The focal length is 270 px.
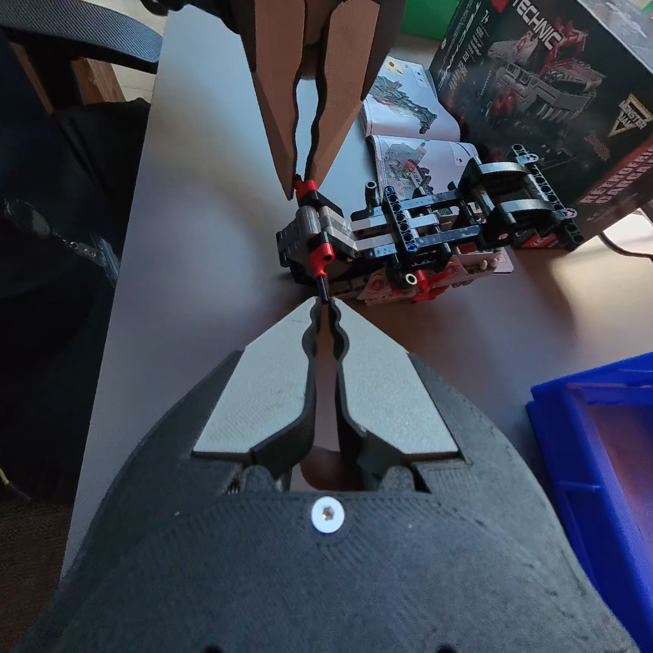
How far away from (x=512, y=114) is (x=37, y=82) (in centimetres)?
66.2

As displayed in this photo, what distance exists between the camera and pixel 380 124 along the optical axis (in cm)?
32.6

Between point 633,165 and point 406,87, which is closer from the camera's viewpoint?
point 633,165

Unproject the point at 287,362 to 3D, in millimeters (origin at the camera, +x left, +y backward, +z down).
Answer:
(13, -91, 12)

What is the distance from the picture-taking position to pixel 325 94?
0.155 metres

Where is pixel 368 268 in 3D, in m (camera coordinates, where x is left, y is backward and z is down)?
(-0.029, -0.186, -0.039)

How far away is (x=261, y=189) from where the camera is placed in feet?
0.878

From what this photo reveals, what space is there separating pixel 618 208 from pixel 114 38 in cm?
61.6

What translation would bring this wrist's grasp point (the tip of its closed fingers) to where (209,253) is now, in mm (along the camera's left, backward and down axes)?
(97, -75, -46)

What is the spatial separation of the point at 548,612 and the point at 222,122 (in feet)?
1.281

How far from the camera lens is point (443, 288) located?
0.220 m

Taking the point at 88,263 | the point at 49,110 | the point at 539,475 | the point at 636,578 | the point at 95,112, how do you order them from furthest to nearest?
the point at 49,110, the point at 95,112, the point at 88,263, the point at 539,475, the point at 636,578

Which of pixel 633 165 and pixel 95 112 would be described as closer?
pixel 633 165

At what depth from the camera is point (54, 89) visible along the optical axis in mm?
408

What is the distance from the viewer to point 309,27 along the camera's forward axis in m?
0.155

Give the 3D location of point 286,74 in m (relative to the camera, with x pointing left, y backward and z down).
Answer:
(0.021, -0.147, -0.135)

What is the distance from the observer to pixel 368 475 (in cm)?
17.2

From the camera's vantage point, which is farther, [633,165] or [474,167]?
[633,165]

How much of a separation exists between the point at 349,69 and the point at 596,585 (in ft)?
1.062

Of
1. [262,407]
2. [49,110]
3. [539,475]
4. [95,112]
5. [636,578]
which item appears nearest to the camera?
[262,407]

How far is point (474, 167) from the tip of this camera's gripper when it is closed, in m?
0.132

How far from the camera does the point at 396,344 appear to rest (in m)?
0.100

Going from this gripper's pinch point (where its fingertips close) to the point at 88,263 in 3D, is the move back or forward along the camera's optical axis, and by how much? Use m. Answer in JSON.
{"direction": "forward", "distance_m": 0.112}

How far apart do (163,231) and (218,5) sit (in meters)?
0.152

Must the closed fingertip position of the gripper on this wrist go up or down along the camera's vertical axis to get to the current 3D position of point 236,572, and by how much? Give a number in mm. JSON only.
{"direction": "down", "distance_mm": 52}

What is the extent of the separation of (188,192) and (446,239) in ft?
0.739

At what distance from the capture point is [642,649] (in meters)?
0.136
